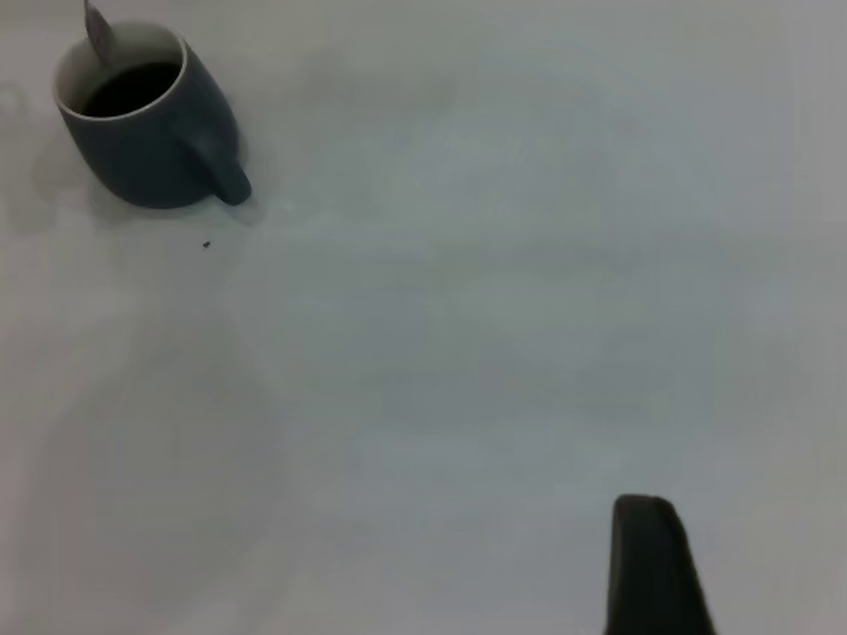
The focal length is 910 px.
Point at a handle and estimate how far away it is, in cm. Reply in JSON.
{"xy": [230, 186], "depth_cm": 57.9}
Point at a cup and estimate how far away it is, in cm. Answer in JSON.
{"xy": [147, 115], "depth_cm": 53.3}
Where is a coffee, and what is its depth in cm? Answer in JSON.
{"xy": [138, 85], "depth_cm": 61.0}
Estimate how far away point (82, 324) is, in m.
0.562
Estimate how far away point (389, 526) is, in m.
0.487
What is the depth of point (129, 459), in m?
0.516
